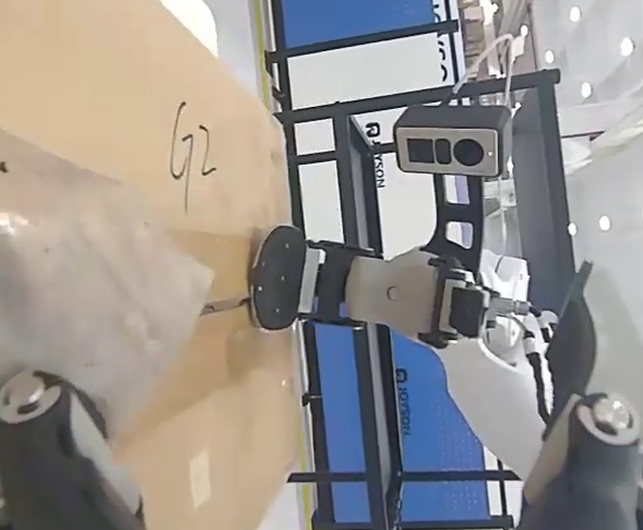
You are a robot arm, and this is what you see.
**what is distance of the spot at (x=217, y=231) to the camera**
about 24.2 centimeters

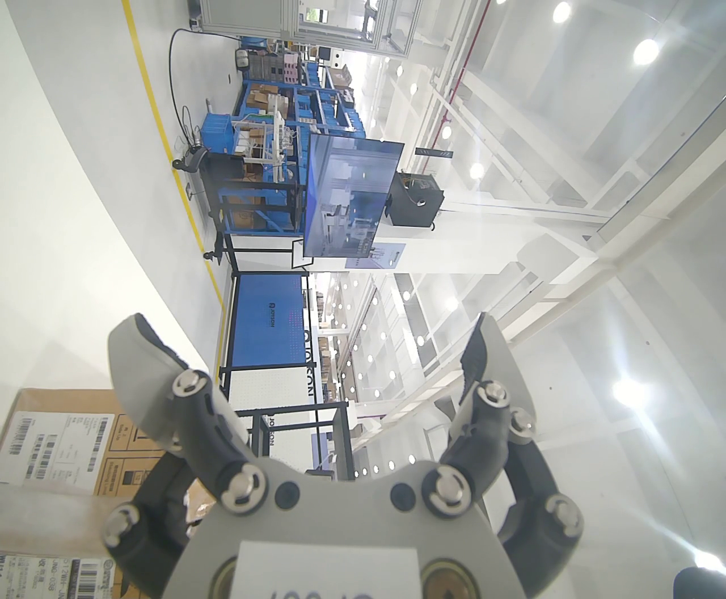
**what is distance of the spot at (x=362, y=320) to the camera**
about 619.9 centimeters

